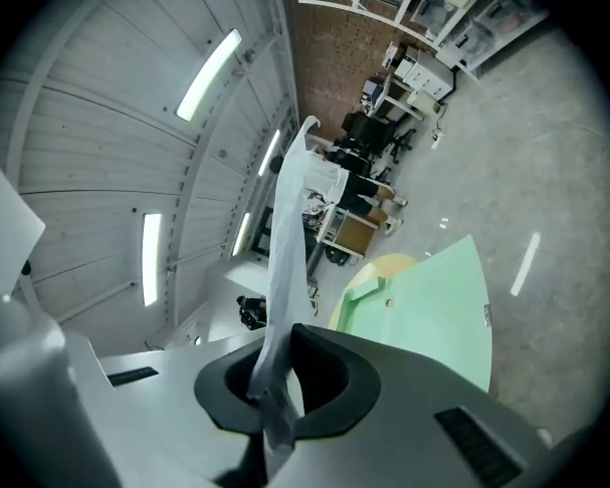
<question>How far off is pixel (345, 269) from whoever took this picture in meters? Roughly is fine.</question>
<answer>The depth at pixel (345, 269) is 2.8 meters.</answer>
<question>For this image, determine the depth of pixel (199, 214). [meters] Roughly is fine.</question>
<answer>The depth of pixel (199, 214) is 2.4 meters.</answer>
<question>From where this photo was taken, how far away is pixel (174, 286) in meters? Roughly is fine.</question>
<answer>As far as I can tell, pixel (174, 286) is 2.1 meters from the camera.</answer>
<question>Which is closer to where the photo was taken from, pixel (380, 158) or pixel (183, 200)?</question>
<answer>Between pixel (380, 158) and pixel (183, 200), the one closer to the camera is pixel (183, 200).</answer>
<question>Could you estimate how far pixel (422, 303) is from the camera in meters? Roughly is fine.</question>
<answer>The camera sees pixel (422, 303) at a depth of 0.3 meters.</answer>
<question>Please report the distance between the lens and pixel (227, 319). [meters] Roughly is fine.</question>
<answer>The distance from the camera to pixel (227, 319) is 3.6 meters.</answer>
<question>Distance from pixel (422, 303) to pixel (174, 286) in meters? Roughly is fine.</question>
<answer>The actual distance between pixel (174, 286) and pixel (422, 303) is close to 3.2 meters.</answer>
